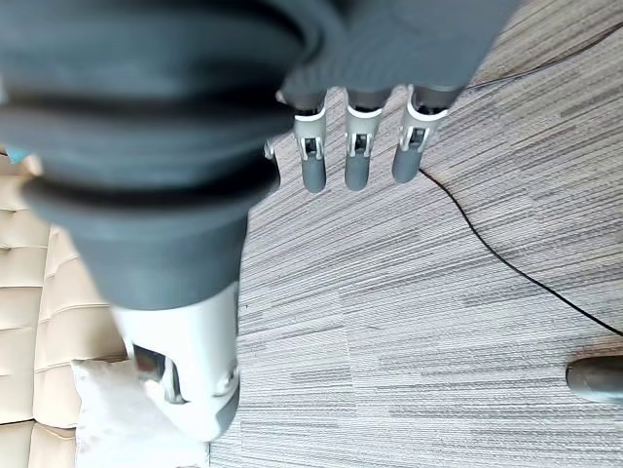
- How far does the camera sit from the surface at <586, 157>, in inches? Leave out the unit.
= 20.7
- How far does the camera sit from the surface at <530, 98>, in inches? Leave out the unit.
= 23.0
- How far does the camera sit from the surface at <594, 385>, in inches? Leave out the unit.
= 18.8
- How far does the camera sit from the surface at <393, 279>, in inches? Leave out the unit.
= 28.2
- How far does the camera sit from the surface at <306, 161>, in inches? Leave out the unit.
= 5.9
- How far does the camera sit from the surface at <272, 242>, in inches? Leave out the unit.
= 39.3
